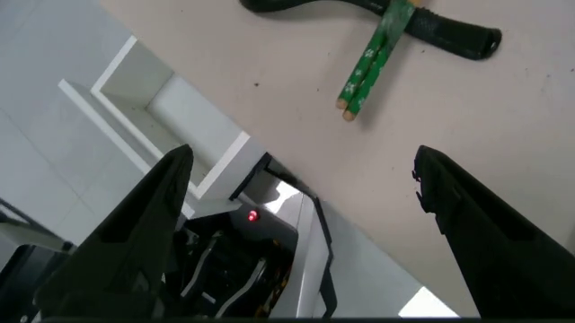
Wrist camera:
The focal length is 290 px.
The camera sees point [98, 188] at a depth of 109.4 cm.
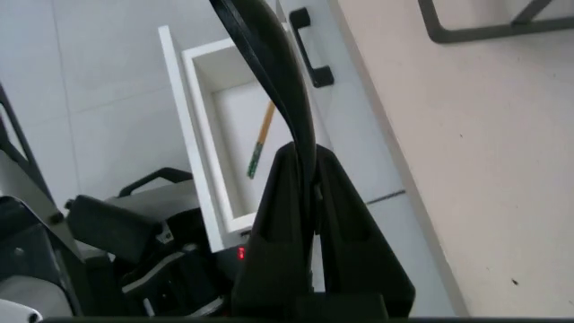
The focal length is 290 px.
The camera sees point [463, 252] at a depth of 16.0 cm.
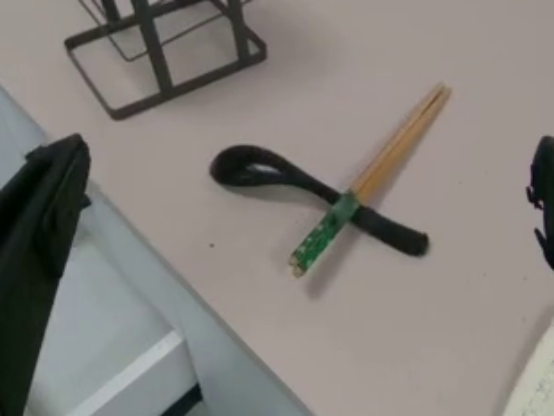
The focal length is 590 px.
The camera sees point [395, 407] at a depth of 33.8 cm.
